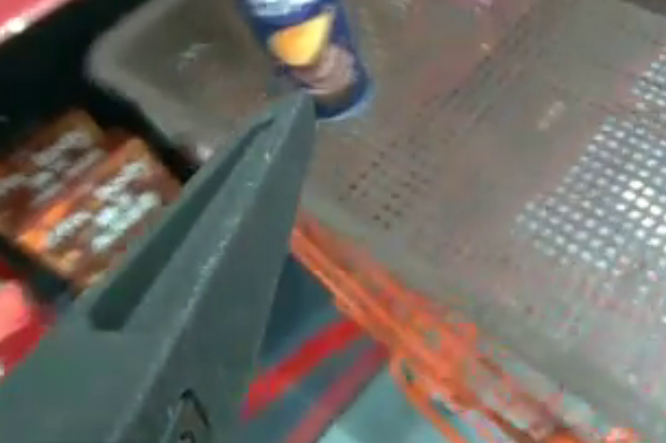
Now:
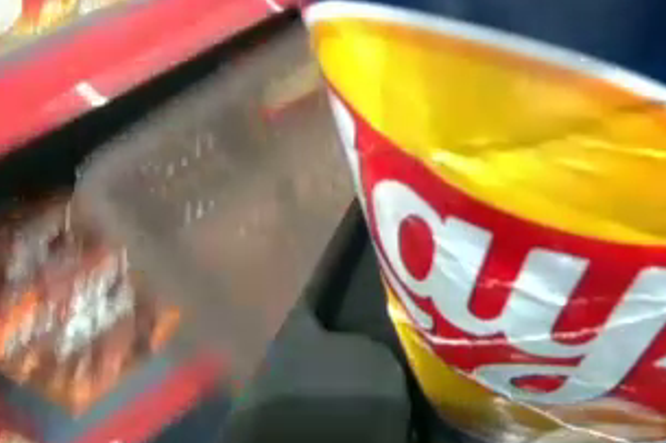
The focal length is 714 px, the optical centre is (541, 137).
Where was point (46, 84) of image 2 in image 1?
out of view
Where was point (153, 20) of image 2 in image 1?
out of view
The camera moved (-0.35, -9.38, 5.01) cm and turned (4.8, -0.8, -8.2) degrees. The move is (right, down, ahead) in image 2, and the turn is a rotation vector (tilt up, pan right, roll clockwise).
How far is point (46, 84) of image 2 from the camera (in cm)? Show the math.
In image 1: out of view, so can't triangulate
Estimated depth ≈ 43.4 cm
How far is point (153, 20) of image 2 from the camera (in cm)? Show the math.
In image 1: out of view, so can't triangulate
Estimated depth ≈ 47.1 cm
